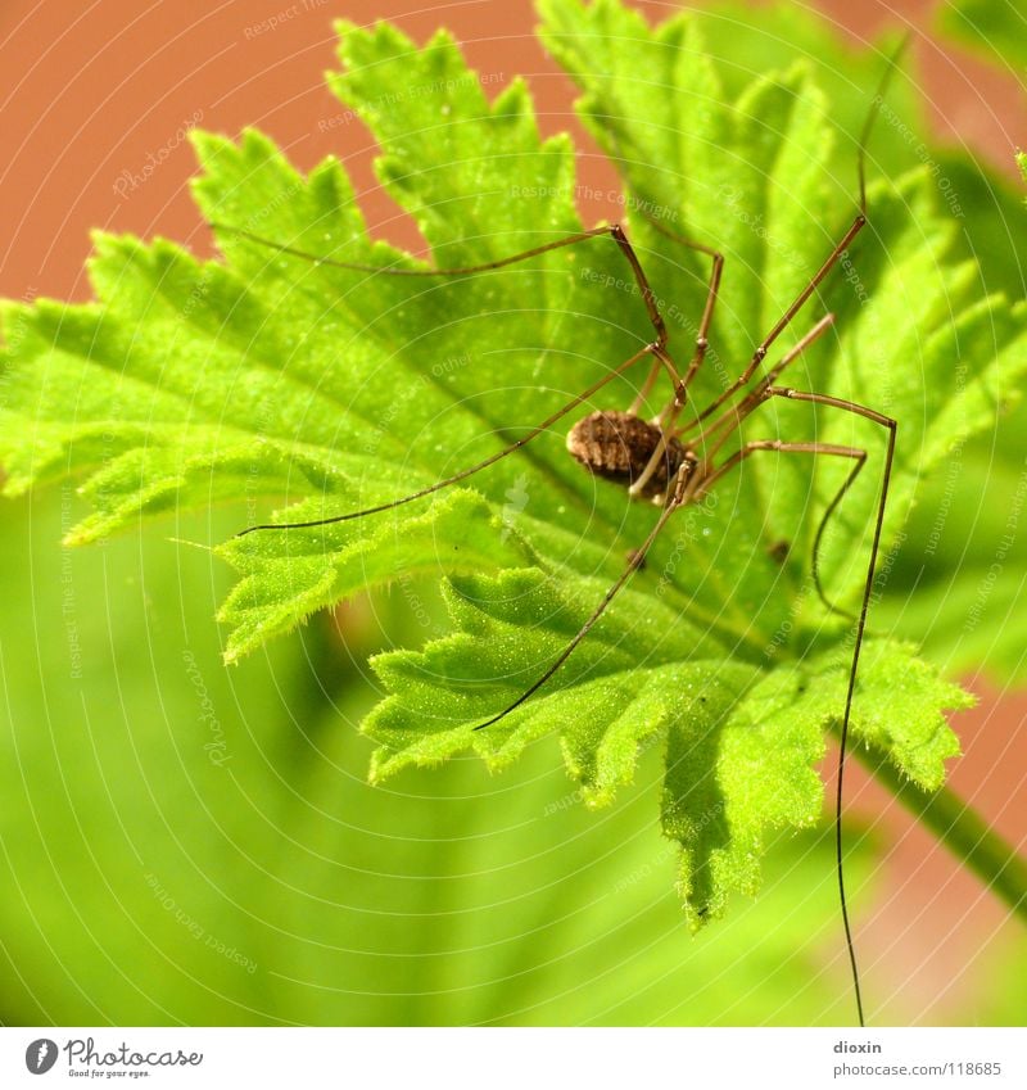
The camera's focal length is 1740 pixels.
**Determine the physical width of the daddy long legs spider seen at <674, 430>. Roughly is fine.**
0.04 meters.

